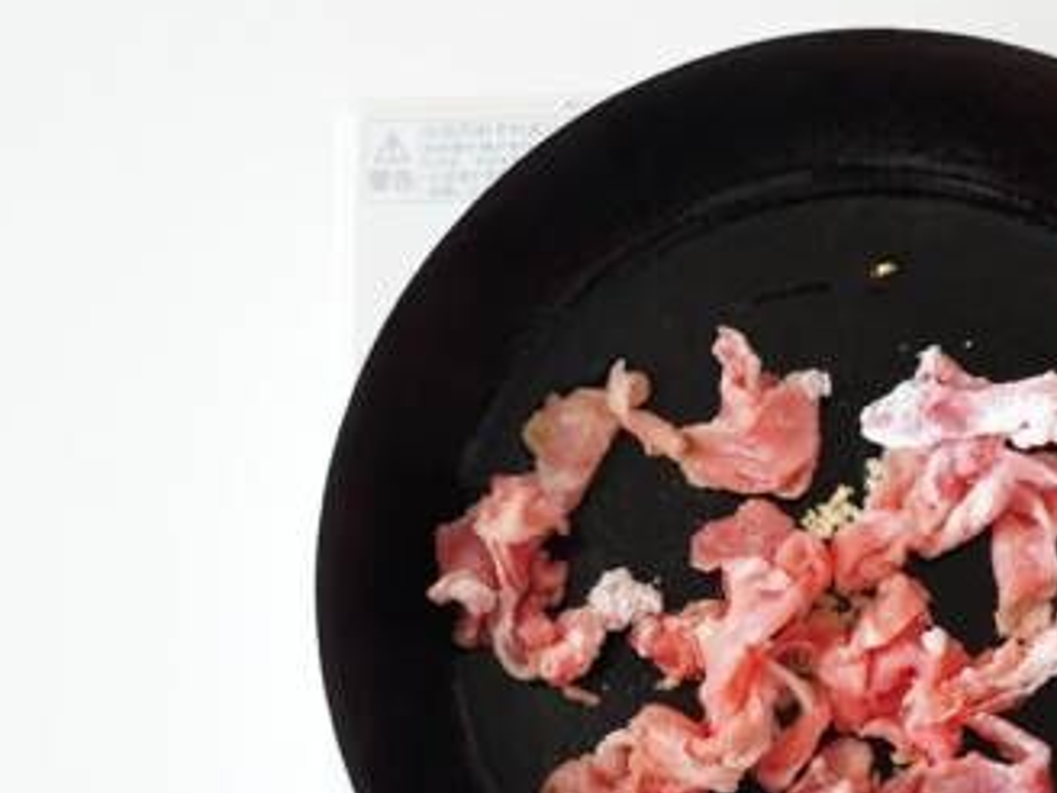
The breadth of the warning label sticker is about 2.1 centimetres.
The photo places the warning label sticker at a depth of 75.1 centimetres.
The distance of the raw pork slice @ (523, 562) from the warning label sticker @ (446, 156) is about 10.5 centimetres.
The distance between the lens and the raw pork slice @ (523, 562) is 74.8 centimetres.
